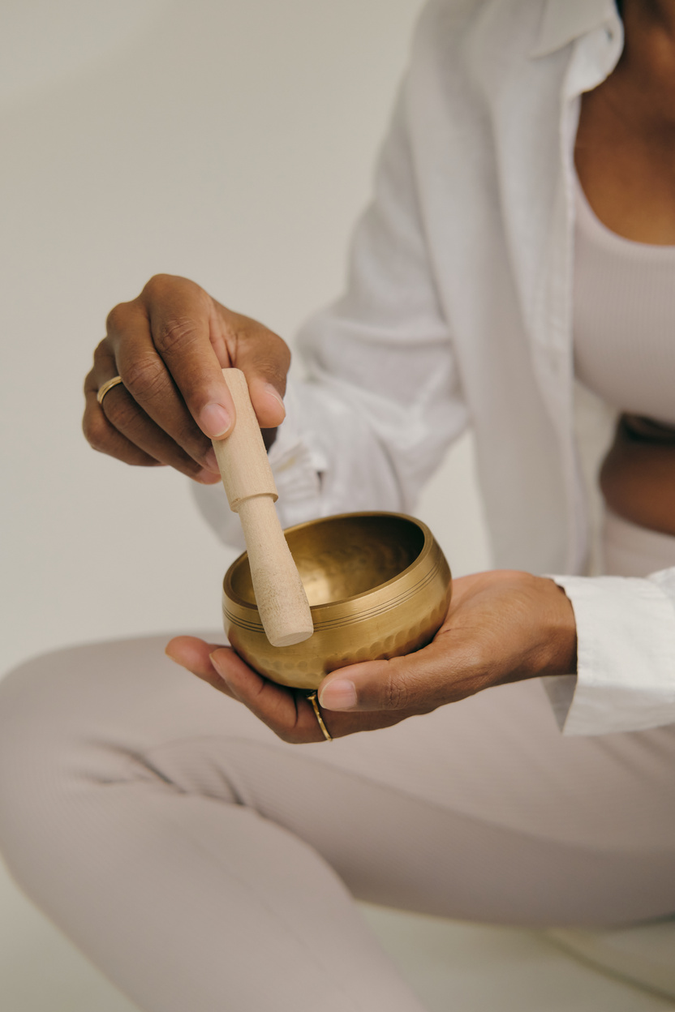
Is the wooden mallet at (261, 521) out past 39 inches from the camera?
No.
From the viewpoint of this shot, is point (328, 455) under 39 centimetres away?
No.
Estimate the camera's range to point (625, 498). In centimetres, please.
Roughly 85.6 centimetres.
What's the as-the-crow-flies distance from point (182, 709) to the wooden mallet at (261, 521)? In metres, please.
Roughly 0.199 metres.
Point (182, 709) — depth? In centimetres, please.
Roughly 74.0 centimetres.
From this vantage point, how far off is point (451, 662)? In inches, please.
Roughly 22.4 inches.
